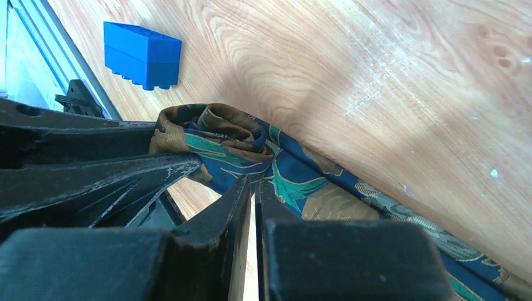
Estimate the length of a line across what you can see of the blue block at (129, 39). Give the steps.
Real size ≈ 7.1 cm
Edges: (103, 31), (179, 56)
Size in the image = √((179 − 103)² + (56 − 31)²) = 80 px
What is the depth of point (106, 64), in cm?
24.2
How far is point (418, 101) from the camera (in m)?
0.138
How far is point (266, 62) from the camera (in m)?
0.184
